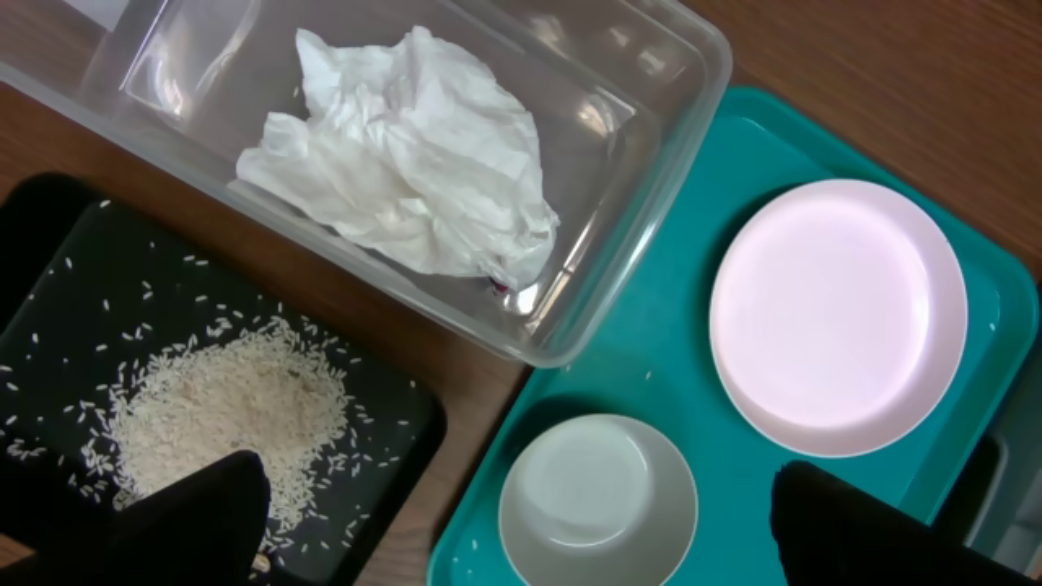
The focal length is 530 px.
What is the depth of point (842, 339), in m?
0.374
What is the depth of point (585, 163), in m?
0.350
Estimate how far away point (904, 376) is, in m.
0.380
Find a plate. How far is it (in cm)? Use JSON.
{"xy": [837, 306], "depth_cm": 37.3}
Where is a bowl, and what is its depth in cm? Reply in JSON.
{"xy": [598, 502], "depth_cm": 35.7}
